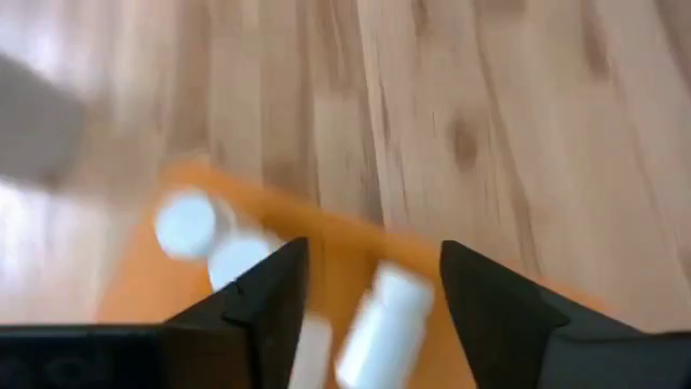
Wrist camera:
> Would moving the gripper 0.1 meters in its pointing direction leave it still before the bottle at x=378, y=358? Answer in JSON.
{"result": false}
